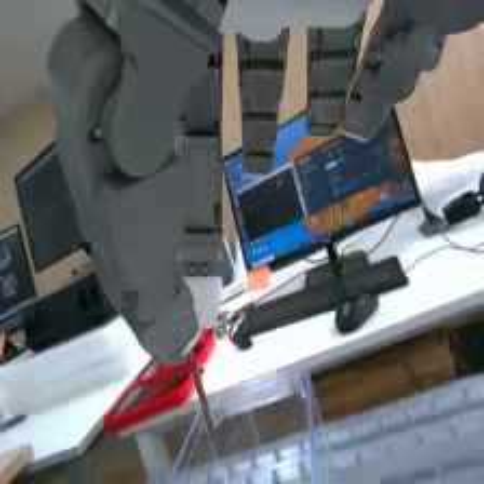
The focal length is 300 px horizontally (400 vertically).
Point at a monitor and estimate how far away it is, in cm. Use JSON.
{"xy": [316, 193], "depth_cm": 92.5}
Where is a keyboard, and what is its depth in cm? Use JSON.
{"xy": [385, 275], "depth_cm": 70.5}
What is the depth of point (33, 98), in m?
2.959
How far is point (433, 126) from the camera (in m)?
2.215
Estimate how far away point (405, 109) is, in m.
2.247
